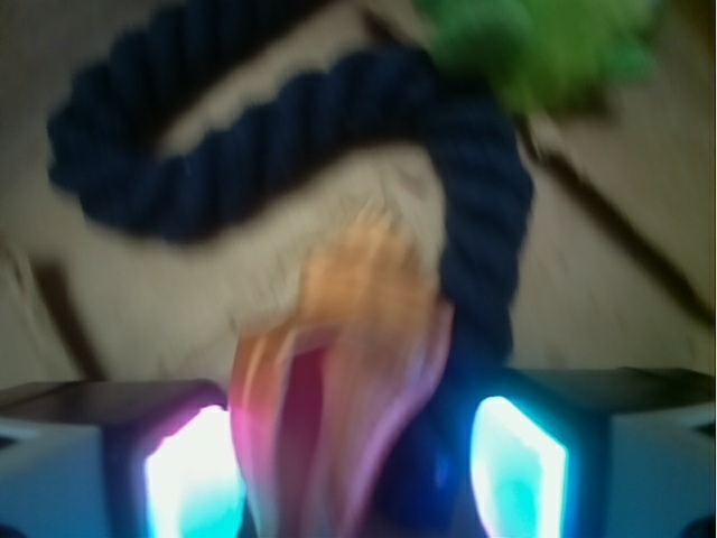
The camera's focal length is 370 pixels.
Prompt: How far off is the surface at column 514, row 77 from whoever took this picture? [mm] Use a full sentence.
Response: As far as I can tell, the surface at column 514, row 77 is 68 millimetres from the camera.

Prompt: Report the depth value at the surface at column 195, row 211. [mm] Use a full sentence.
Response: In this image, the depth of the surface at column 195, row 211 is roughly 73 millimetres.

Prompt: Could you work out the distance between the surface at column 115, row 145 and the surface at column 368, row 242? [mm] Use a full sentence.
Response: From the surface at column 115, row 145 to the surface at column 368, row 242 it is 57 millimetres.

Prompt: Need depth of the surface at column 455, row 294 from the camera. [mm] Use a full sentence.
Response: Along the camera's viewing axis, the surface at column 455, row 294 is 69 millimetres out.

